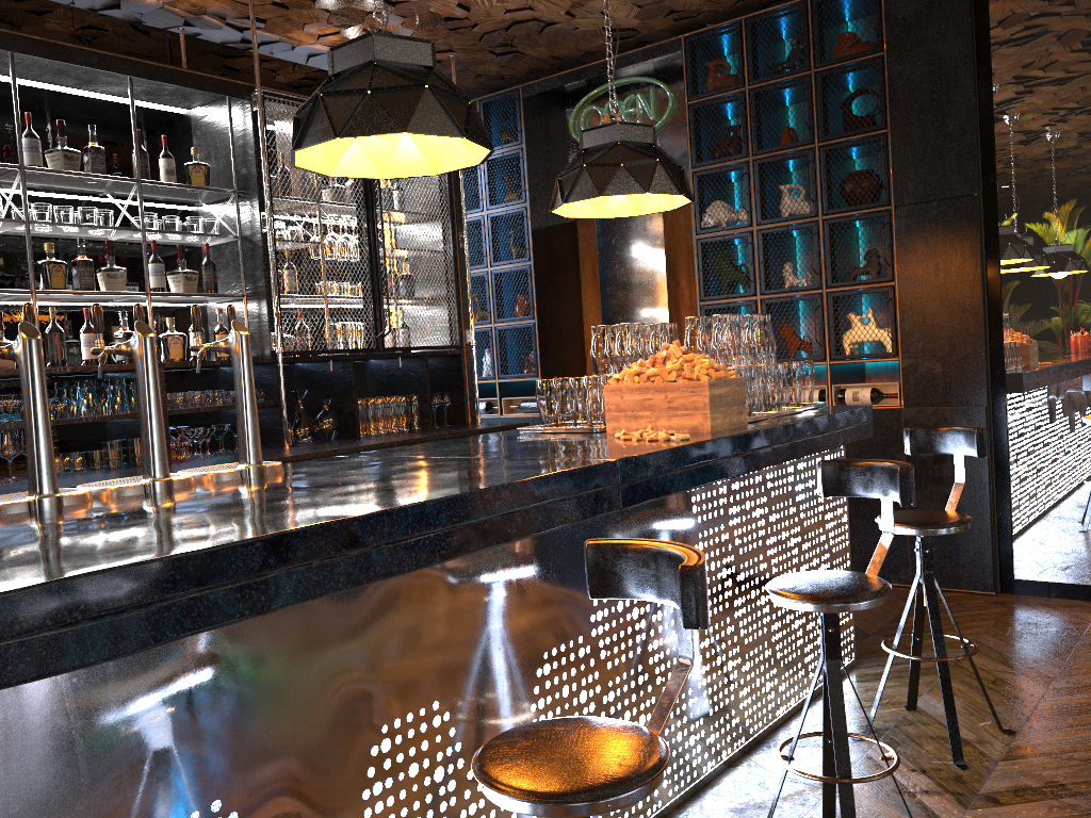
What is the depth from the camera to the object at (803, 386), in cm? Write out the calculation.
Opposite edges: (801, 361), (803, 405)
Physical size across the line of sight ~ 19.5 cm
Apparent size = sqrt((803 - 801)**2 + (405 - 361)**2) = 44 px
Focal length ~ 940 px
Depth = focal length * physical size / apparent size = 940 * 19.5 / 44 = 416.6 cm
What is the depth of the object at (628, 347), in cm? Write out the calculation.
Opposite edges: (618, 323), (618, 372)
Physical size across the line of sight ~ 20.5 cm
Apparent size = 372 - 323 = 49 px
Depth = focal length * physical size / apparent size = 940 * 20.5 / 49 = 393.3 cm
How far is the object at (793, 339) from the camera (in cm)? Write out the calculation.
Opposite edges: (782, 320), (811, 359)
Physical size across the line of sight ~ 30.8 cm
Apparent size = sqrt((811 - 782)**2 + (359 - 320)**2) = 49 px
Depth = focal length * physical size / apparent size = 940 * 30.8 / 49 = 590.9 cm
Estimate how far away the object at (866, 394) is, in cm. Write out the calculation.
Opposite edges: (832, 394), (899, 394)
Physical size across the line of sight ~ 39.5 cm
Apparent size = 899 - 832 = 67 px
Depth = focal length * physical size / apparent size = 940 * 39.5 / 67 = 554.2 cm
